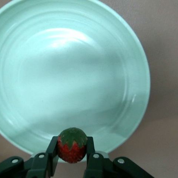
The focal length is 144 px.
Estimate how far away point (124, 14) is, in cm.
15.1
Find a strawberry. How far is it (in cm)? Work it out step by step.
Location: (72, 145)
Edges: (57, 144), (85, 146)
Size in the image = √((85 − 57)² + (146 − 144)²) = 28 px
Real size ≈ 2.7 cm
Distance from the camera = focal length × real size ÷ size in the image = 144 × 2.7 ÷ 28 = 13.9 cm
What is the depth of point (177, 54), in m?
0.159
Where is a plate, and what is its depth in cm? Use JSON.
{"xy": [6, 122], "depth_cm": 18.7}
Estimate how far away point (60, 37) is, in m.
0.160
